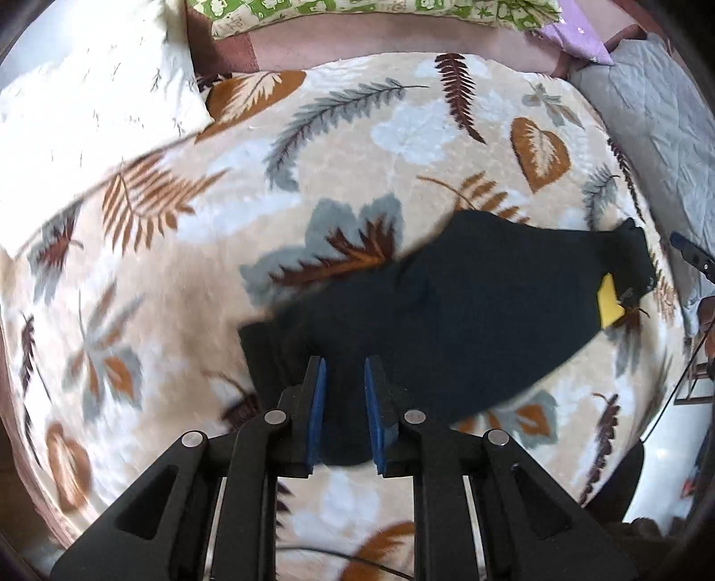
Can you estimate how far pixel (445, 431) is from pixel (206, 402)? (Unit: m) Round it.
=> 0.19 metres
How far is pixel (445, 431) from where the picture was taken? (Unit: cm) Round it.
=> 7 centimetres
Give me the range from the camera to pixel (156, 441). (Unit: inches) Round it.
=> 7 inches
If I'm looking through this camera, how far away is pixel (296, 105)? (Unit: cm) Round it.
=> 27 centimetres
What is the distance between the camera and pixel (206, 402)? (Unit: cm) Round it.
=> 19 centimetres
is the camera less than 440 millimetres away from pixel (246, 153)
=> yep
